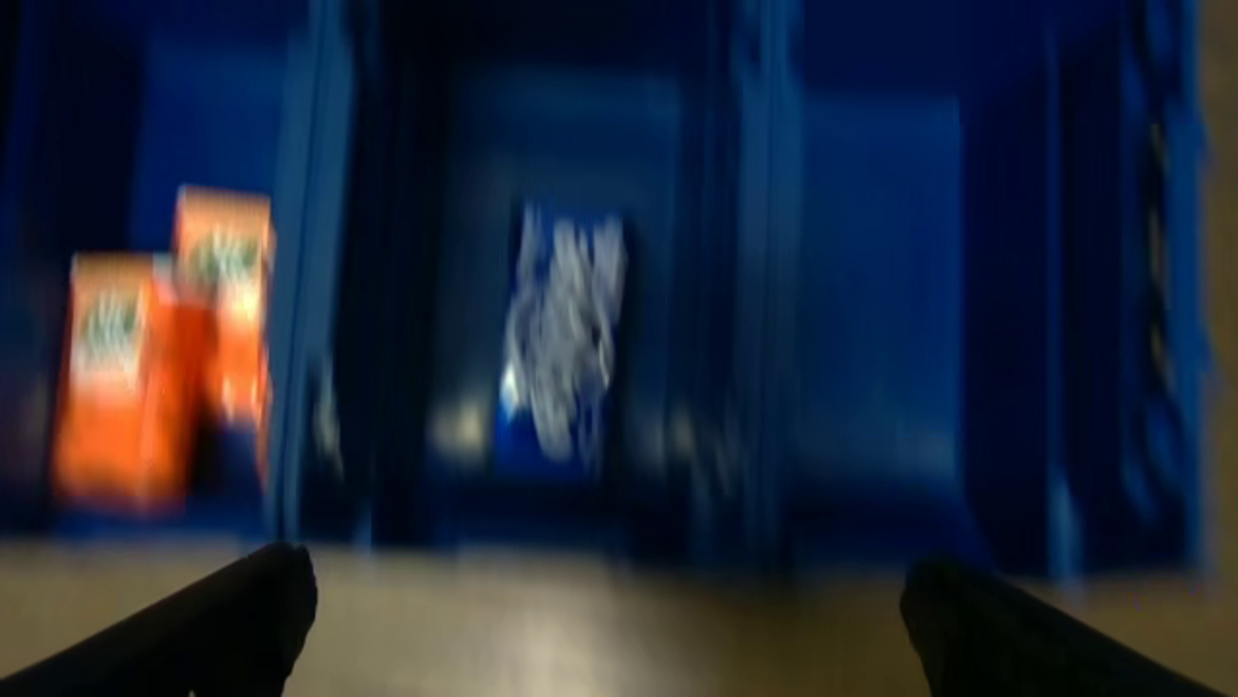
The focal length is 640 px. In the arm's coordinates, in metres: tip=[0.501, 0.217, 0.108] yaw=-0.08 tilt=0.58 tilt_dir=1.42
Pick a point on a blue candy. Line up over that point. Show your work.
Blue candy: at (563, 333)
Going straight down, the gripper lands at: (603, 482)
Gap right in the image ~ -0.013 m
Gap up in the image ~ 0.043 m
Image right, in the arm's axes = (cos(yaw), sin(yaw)) = (cos(-0.08), sin(-0.08)) = (0.997, -0.080)
Image up, in the arm's axes = (-sin(yaw), cos(yaw)) = (0.080, 0.997)
Move = gap right * image right + gap up * image up = -0.013 * (0.997, -0.080) + 0.043 * (0.080, 0.997) = (-0.010, 0.044) m
Target = tip + move = (0.501, 0.217) + (-0.010, 0.044) = (0.491, 0.261) m
Distance to move = sqrt((-0.010)**2 + 0.044**2) = 0.045 m
Already lined up (within 0.02 m)? 0.045 >= 0.02, so no
